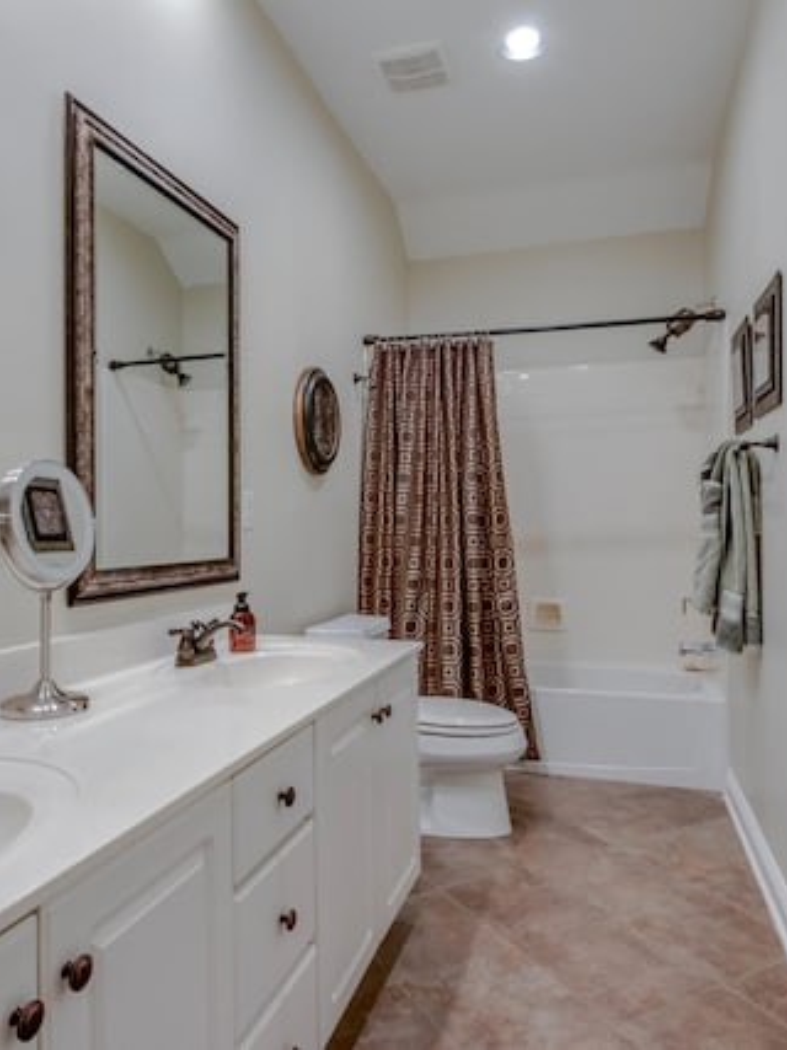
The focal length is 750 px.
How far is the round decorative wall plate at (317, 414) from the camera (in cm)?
275.8
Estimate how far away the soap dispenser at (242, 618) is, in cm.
192.0
